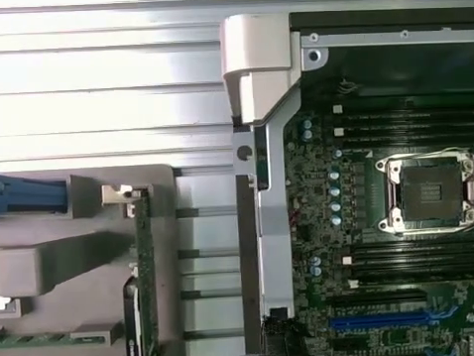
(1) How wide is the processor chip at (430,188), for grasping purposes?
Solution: ~0.058m
